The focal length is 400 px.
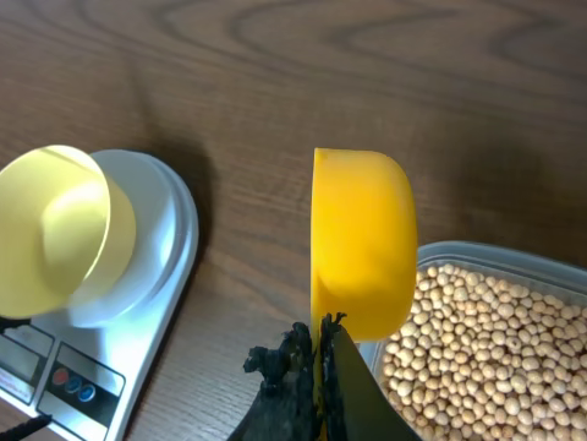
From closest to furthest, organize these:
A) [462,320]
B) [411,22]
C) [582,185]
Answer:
[462,320] < [582,185] < [411,22]

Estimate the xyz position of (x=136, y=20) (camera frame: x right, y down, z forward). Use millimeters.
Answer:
(-165, -210, 418)

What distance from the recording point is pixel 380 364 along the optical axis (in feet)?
0.70

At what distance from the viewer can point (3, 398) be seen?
336mm

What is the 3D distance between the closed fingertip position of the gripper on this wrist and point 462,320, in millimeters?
158

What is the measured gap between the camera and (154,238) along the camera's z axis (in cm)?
29.5

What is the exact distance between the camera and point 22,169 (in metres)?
0.30

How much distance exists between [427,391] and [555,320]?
7.9 centimetres

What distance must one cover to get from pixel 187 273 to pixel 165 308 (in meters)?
0.03

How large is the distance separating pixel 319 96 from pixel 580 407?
0.900 ft

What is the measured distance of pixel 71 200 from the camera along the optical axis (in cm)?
32.0

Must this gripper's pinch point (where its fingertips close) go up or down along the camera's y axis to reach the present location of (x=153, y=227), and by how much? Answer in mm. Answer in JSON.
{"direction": "up", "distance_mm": 29}

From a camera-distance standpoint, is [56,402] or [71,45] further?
[71,45]

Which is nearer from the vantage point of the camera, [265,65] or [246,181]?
[246,181]

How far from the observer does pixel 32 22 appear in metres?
0.46

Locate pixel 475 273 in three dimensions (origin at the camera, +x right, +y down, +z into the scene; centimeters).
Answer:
(10.1, 3.0, 21.8)

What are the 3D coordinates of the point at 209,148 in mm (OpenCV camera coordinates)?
(-73, -63, 351)

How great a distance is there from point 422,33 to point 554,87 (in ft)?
0.37

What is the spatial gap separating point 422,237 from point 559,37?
19.2 cm

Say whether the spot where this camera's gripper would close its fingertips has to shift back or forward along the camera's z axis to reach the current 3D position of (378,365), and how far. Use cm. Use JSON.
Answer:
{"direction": "forward", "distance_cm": 11.7}

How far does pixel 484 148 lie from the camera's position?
290mm

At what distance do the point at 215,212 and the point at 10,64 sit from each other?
32.4cm

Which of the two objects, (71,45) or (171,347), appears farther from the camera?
(71,45)

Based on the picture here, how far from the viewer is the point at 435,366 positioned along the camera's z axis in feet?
0.71

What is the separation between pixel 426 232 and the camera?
11.21 inches

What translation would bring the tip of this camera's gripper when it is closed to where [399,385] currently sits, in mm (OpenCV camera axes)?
(55, 54, 117)

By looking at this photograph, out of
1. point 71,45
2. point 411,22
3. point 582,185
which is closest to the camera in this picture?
point 582,185
